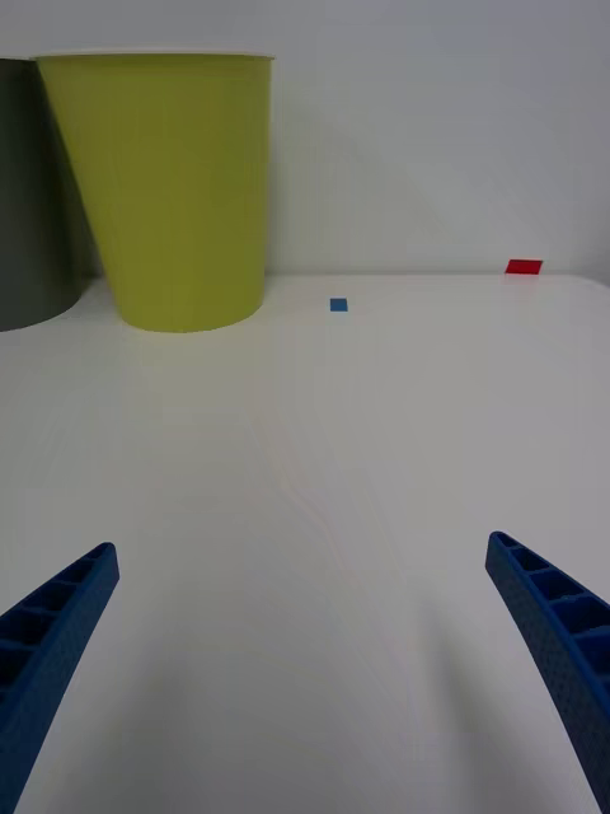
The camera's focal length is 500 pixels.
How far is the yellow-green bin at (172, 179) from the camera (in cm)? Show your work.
Physical span ≈ 22.8 cm
Edge pixels: (154, 54), (154, 330)
Span in pixels = 330 - 54 = 276 px
Depth = focal length · physical span / span in pixels = 500 · 22.8 / 276 = 41.3 cm
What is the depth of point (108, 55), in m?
0.347
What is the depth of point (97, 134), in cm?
38.7
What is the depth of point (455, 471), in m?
0.319
